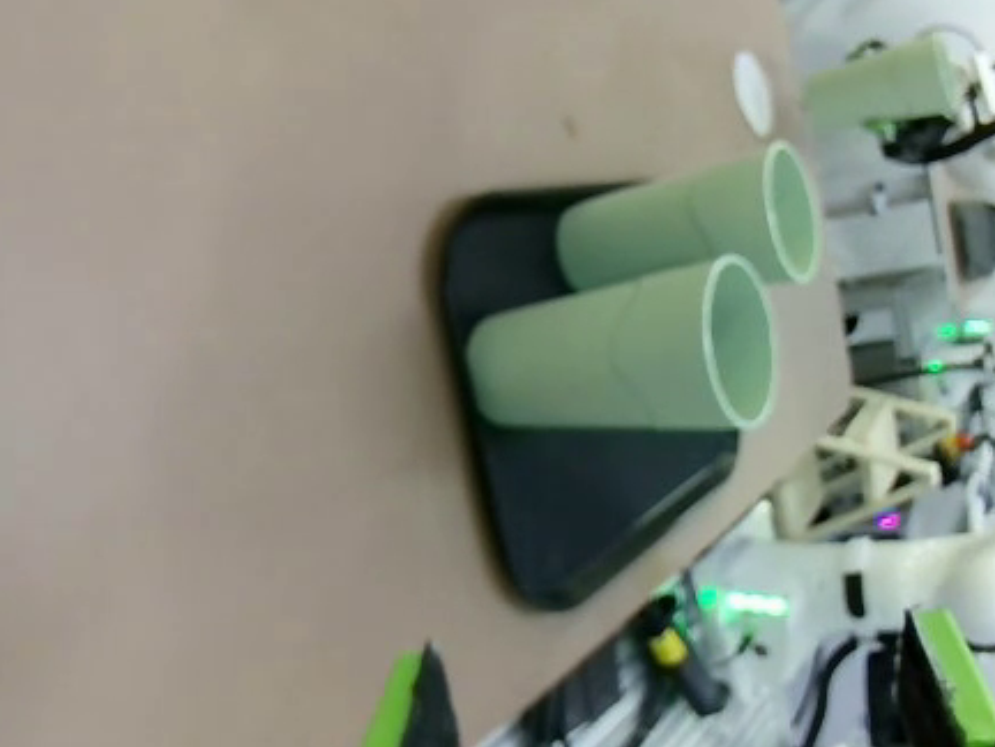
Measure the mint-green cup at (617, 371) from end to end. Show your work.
Physical span ≈ 16.8 cm
Edge pixels: (479, 406), (772, 333)
Span in pixels = √((772 - 479)² + (406 - 333)²) = 302 px
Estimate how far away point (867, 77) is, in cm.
88.4
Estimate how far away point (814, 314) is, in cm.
100.7
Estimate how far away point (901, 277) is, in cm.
272.9
